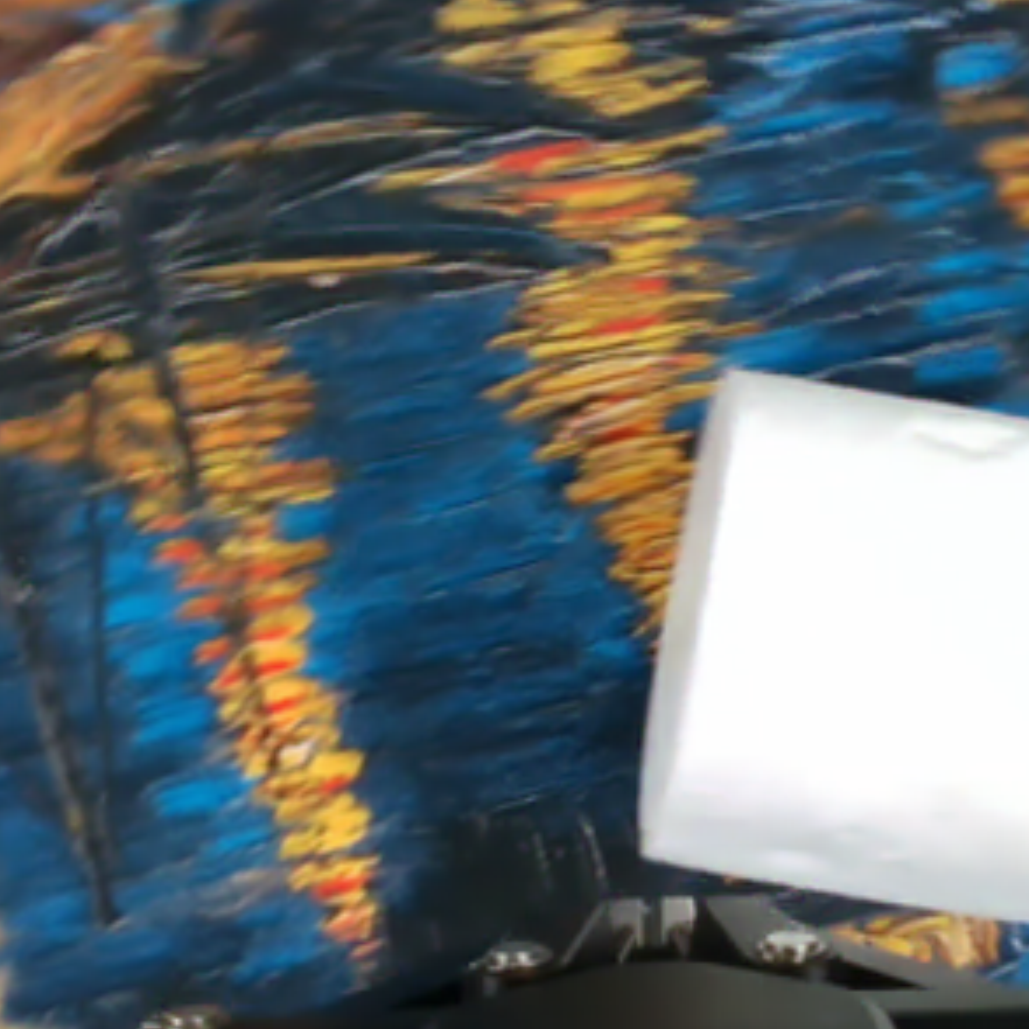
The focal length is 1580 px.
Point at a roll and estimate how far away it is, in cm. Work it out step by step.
Position in the image: (943, 628)
Endpoints: (895, 901), (979, 414)
Apparent size = √((979 − 895)² + (901 − 414)²) = 494 px
Actual size ≈ 11.2 cm
Distance from the camera = focal length × actual size / apparent size = 1580 × 11.2 / 494 = 35.8 cm
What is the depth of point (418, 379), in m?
0.423
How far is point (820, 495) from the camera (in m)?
0.331
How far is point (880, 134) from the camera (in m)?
0.421
